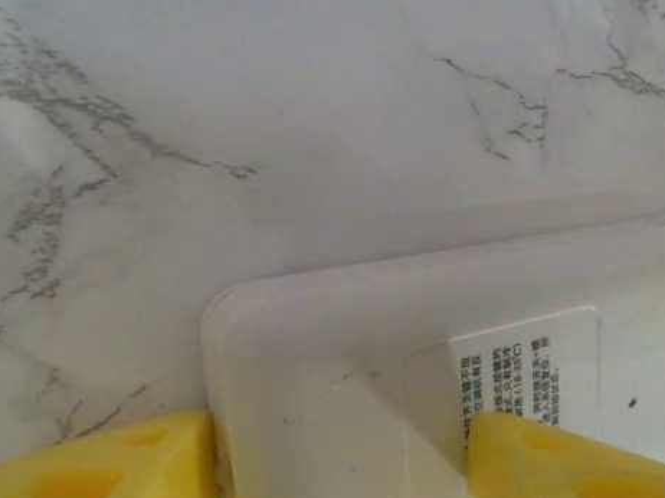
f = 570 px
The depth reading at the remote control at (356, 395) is 3.3 inches.
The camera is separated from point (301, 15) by 3.6 inches.
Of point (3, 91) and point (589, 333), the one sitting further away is point (589, 333).
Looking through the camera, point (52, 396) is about 3.2 inches away.
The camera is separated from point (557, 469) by 2.7 inches.
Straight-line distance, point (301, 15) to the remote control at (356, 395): 2.4 inches.
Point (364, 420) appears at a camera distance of 3.3 inches.
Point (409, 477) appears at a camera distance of 3.4 inches.
